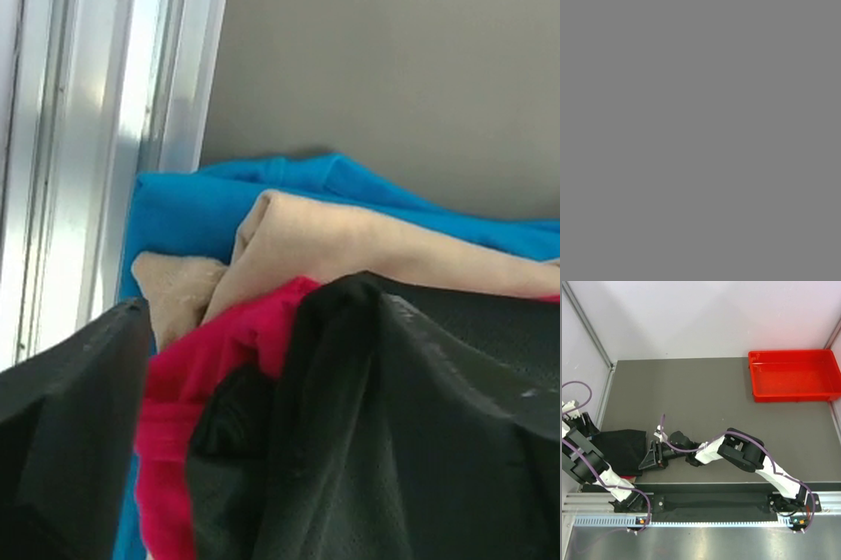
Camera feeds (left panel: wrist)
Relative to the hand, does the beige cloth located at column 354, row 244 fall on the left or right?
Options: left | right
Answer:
right
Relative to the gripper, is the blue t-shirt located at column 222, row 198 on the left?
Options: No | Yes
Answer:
Yes
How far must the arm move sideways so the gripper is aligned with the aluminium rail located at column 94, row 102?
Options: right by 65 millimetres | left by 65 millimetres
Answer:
left by 65 millimetres
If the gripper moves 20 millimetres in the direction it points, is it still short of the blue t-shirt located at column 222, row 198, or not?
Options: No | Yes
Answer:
Yes
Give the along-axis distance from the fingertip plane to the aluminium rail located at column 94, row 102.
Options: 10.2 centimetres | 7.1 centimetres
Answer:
10.2 centimetres
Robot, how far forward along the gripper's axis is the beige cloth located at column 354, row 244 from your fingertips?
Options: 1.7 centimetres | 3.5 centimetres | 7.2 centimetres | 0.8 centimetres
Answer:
3.5 centimetres
